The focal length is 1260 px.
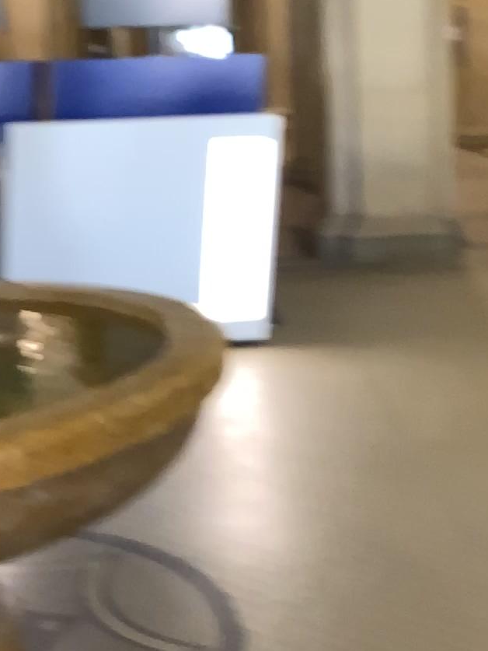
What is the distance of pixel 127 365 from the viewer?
318cm

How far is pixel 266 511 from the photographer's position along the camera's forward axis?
4.05 m

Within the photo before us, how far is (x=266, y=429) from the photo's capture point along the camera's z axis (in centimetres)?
486

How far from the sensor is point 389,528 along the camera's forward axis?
12.6 ft

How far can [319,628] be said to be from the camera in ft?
10.6

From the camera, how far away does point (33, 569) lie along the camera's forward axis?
362 cm
